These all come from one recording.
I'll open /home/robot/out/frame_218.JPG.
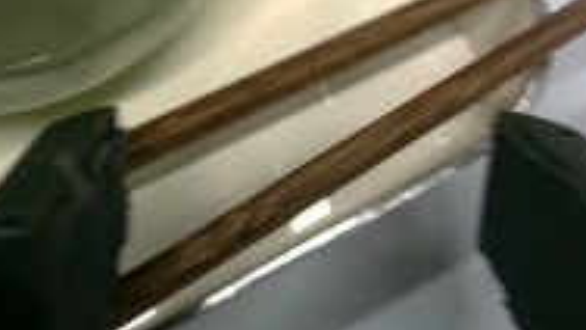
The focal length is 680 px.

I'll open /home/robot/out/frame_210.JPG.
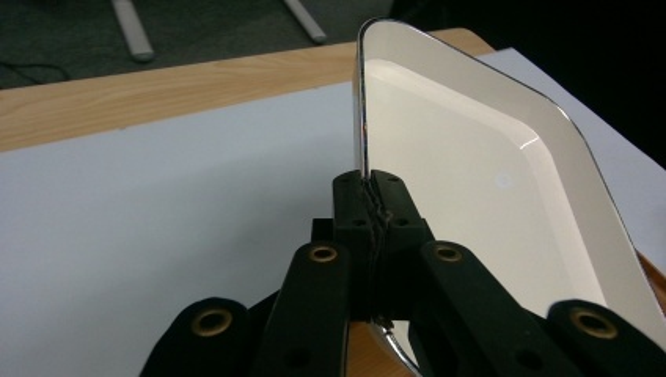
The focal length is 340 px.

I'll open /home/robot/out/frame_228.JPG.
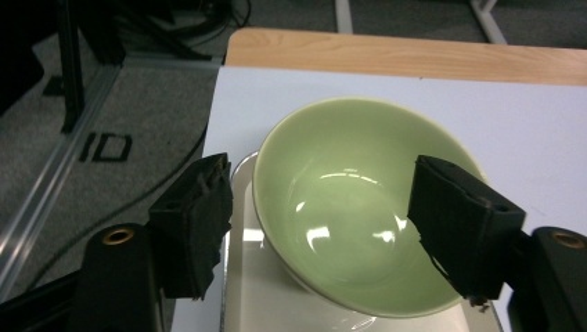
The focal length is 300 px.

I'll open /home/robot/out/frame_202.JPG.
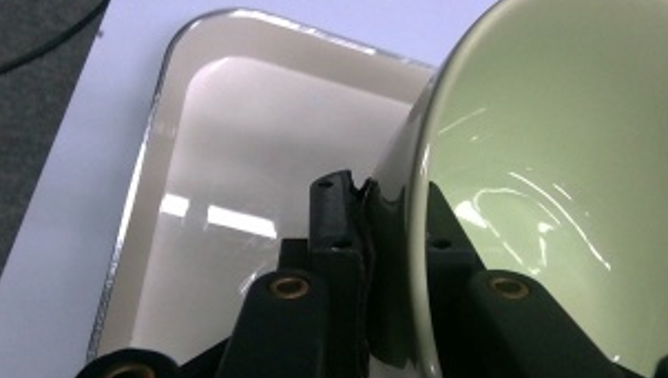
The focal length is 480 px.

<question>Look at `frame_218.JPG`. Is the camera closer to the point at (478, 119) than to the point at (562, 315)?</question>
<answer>nope</answer>
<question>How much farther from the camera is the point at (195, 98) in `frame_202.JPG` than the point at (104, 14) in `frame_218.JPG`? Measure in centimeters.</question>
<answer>7.5</answer>
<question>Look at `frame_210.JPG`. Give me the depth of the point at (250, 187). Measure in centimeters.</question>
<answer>28.8</answer>
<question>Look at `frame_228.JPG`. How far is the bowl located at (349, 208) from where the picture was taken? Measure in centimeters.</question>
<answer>20.8</answer>
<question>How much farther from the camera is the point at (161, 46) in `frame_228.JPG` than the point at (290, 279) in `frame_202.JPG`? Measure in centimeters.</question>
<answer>111.4</answer>
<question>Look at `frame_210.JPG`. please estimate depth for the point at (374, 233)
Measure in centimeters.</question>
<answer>8.3</answer>
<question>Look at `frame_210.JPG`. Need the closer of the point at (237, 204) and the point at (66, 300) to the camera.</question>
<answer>point at (66, 300)</answer>
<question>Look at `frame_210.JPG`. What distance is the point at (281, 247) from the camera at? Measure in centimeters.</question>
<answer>26.4</answer>
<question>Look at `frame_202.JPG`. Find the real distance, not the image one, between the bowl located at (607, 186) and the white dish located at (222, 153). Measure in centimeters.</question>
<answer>12.3</answer>
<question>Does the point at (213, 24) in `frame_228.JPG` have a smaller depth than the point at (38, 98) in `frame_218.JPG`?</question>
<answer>nope</answer>
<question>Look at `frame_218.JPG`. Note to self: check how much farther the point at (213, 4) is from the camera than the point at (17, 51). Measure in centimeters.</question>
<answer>4.9</answer>
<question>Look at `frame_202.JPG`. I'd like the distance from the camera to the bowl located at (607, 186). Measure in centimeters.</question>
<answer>14.4</answer>
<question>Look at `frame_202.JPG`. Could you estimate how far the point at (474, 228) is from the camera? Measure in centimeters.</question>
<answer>15.0</answer>
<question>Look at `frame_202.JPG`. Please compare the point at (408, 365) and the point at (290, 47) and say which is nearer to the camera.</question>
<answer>point at (408, 365)</answer>
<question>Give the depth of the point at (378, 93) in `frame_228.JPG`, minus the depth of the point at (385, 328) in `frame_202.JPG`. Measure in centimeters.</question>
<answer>20.4</answer>
